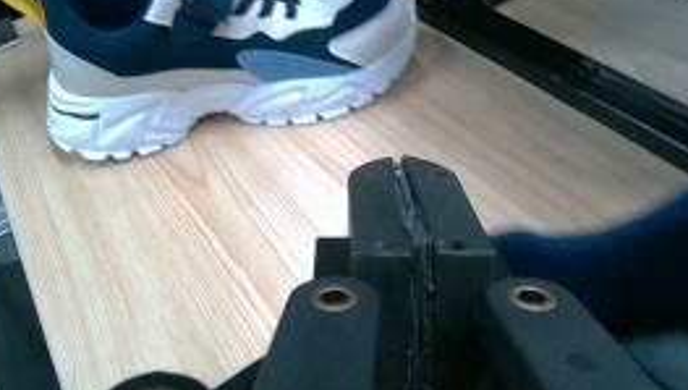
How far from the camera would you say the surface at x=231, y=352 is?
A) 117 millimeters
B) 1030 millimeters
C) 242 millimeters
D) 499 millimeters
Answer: C
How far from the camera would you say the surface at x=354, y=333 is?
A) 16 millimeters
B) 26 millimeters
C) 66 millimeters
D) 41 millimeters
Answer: C
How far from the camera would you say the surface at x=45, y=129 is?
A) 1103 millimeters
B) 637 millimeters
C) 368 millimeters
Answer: C
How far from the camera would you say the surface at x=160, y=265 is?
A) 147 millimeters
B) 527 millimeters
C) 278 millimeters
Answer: C
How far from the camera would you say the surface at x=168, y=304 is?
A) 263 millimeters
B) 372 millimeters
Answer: A
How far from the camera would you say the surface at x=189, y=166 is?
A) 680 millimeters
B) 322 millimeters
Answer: B
